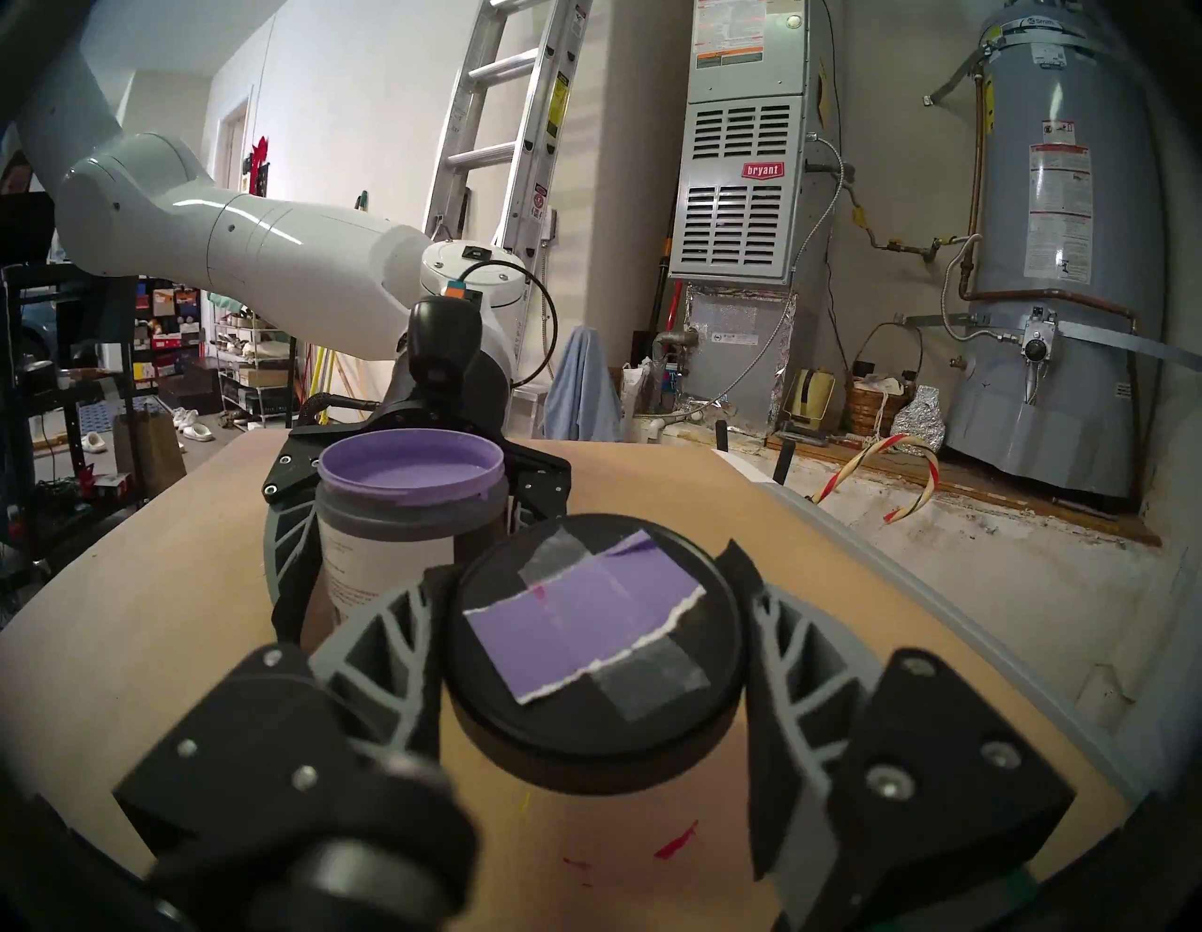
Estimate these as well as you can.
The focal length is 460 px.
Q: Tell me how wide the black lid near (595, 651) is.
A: 6.1 cm
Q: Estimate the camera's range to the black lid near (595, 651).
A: 8.9 cm
